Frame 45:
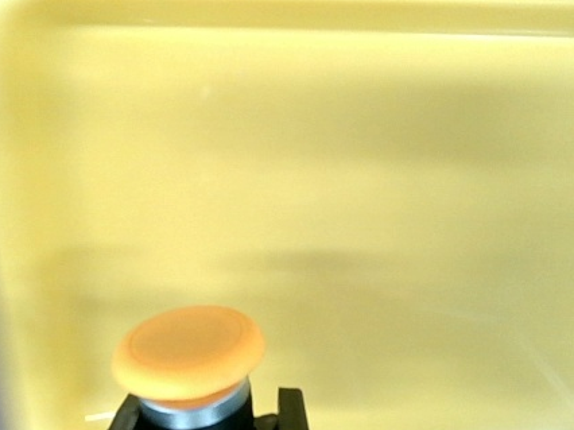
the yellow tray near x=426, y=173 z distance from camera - 21.5 cm
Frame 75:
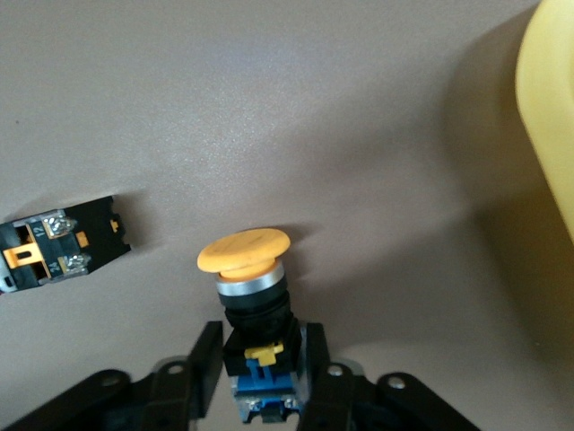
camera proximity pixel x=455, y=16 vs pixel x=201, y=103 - pixel x=455, y=16
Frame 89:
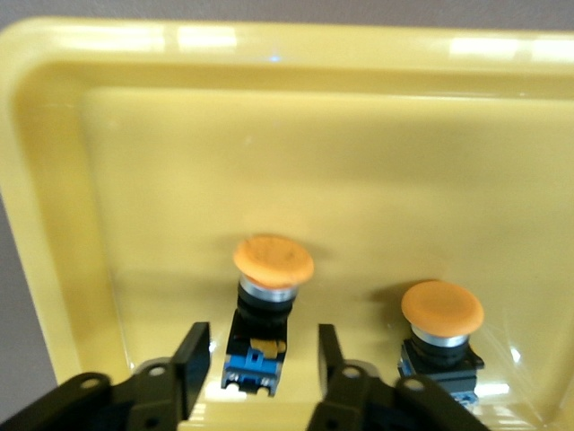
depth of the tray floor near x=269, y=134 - 16.6 cm
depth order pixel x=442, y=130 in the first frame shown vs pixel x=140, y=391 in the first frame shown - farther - pixel x=442, y=130 in the first frame shown
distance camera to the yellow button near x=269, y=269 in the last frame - 16.6 cm
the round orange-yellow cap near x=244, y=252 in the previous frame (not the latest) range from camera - 13.3 cm
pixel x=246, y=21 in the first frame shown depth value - 18.7 cm
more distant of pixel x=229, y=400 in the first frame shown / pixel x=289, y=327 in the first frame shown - pixel x=289, y=327 in the first frame shown
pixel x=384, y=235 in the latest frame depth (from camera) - 18.6 cm
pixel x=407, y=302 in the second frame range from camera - 16.0 cm
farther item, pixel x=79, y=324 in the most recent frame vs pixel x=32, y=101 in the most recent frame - pixel x=79, y=324 in the most recent frame
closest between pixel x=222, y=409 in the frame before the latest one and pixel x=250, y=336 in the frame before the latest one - pixel x=250, y=336 in the frame before the latest one
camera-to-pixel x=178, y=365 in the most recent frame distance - 12.1 cm
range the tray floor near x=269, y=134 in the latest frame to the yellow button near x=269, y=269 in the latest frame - 6.5 cm
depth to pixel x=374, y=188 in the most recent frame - 17.6 cm
